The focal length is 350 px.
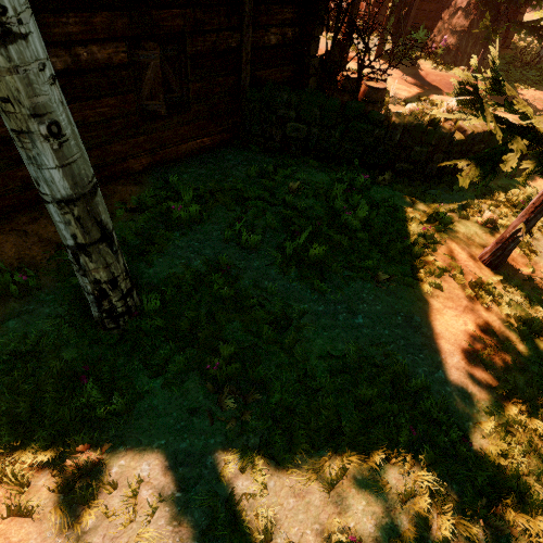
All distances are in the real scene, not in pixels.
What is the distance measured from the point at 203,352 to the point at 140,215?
9.89 feet

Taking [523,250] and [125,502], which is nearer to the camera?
[125,502]

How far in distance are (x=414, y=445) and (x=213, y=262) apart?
12.0 ft

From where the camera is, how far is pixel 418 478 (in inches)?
137

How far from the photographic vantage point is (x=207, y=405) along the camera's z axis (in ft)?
12.7

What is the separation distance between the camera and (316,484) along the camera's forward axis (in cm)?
337

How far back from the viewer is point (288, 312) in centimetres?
495

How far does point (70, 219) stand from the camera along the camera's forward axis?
10.7 ft

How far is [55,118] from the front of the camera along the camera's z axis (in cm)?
270

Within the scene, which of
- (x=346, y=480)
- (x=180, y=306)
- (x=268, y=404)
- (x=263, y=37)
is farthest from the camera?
(x=263, y=37)

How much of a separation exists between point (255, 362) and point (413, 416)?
198cm

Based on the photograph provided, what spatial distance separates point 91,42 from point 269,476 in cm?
630

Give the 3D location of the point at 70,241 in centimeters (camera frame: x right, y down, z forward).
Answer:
(-194, -27, 345)

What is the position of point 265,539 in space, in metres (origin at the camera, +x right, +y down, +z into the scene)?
(-0.05, 2.42, 2.98)

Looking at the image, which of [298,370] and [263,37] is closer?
[298,370]

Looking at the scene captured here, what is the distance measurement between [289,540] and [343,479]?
781 mm

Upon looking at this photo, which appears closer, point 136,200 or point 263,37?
point 136,200

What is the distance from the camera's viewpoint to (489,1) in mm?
14402

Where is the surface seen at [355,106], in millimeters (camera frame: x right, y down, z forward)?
(1728, -3322, 7271)

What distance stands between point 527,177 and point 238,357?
3.97 meters

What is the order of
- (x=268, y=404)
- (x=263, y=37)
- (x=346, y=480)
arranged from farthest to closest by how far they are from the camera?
(x=263, y=37), (x=268, y=404), (x=346, y=480)

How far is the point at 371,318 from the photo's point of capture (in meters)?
5.02

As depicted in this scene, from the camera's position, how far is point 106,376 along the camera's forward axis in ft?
12.5
